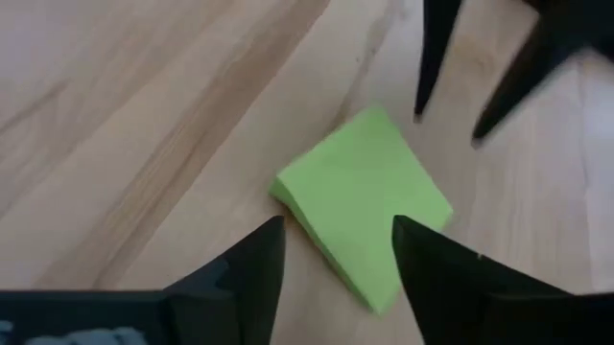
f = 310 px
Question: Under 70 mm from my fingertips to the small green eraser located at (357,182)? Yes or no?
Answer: Yes

